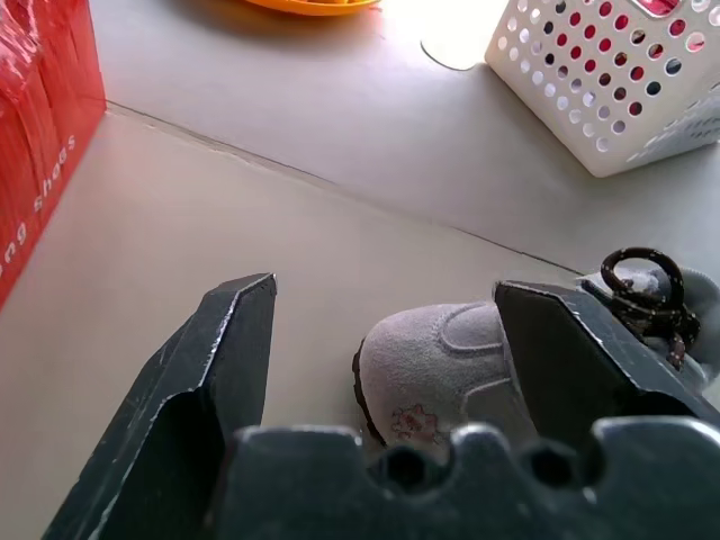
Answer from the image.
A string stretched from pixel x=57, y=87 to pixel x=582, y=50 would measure 11.1 inches.
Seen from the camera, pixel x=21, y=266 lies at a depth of 7.0 inches.
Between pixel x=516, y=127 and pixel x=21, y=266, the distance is 11.8 inches.
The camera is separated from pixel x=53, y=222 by 7.5 inches.
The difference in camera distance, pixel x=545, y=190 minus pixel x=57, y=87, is 4.1 inches.
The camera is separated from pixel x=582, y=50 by 10.6 inches.
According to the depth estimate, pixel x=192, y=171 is 8.9 inches from the camera.
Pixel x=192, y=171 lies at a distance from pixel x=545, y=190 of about 8.3 inches.
